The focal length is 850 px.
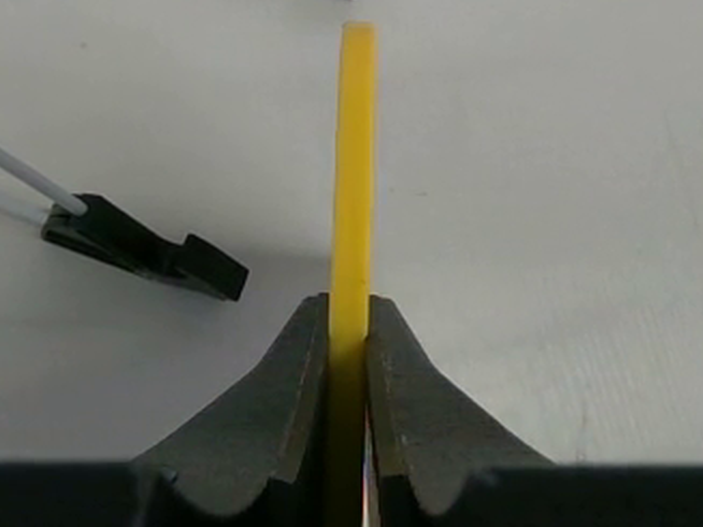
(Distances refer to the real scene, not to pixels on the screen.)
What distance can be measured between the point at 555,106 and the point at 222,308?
0.587ft

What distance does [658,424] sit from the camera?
36.2 cm

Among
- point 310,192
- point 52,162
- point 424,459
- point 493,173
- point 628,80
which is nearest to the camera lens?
point 424,459

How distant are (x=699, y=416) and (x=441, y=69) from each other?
7.42 inches

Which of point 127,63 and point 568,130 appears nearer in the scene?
point 127,63

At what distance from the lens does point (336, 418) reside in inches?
4.62

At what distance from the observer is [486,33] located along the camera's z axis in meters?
0.38

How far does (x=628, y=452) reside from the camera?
0.36 metres

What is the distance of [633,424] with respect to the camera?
14.13 inches

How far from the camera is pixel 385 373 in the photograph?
4.21 inches

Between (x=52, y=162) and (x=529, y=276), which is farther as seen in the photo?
(x=529, y=276)

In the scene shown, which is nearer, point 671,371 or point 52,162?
point 52,162

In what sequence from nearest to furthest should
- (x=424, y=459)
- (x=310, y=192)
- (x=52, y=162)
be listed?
(x=424, y=459), (x=52, y=162), (x=310, y=192)

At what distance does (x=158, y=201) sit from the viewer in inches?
12.70

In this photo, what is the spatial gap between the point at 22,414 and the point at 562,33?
0.934 ft

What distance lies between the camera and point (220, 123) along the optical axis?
336mm

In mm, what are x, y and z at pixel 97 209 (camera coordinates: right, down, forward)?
(-85, -18, 282)

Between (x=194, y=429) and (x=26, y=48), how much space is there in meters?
0.27

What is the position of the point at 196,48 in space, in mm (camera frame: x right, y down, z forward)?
(-63, -88, 340)

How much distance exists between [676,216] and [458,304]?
4.72 inches

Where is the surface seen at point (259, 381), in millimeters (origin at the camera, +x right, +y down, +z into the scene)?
(-11, 14, 104)

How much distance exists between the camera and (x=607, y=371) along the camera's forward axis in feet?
1.18

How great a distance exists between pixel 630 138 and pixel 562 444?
0.477ft
